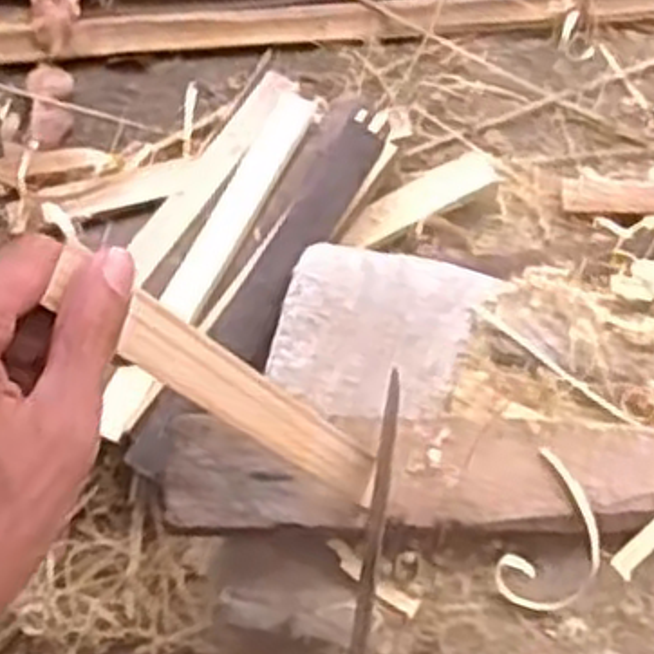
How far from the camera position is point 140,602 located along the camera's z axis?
67.1cm

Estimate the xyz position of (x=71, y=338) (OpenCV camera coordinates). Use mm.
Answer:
(-77, 3, 369)

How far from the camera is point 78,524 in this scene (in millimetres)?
682

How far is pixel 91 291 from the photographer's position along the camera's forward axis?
1.242ft

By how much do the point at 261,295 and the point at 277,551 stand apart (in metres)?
0.149

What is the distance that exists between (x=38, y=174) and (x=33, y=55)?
95 mm

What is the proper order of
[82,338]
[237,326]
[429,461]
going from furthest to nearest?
[237,326] > [429,461] > [82,338]

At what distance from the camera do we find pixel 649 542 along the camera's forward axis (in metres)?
0.545

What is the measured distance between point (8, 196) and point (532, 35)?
34.9cm

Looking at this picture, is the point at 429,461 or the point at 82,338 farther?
the point at 429,461

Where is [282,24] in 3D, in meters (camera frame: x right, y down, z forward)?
(-0.030, -0.203, 0.782)

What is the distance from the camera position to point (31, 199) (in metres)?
0.717

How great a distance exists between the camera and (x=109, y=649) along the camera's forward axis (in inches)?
25.98

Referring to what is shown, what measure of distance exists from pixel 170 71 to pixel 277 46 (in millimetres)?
73

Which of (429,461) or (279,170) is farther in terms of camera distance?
(279,170)

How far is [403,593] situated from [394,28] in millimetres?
382

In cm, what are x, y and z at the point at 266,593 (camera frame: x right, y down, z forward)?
(-2.8, 12.4, 57.9)

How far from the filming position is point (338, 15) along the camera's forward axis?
0.778m

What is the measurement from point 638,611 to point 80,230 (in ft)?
1.238

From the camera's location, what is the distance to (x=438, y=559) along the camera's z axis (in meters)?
0.569

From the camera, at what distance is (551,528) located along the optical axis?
1.803 ft

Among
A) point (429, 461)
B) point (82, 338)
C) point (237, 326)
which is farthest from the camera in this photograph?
point (237, 326)
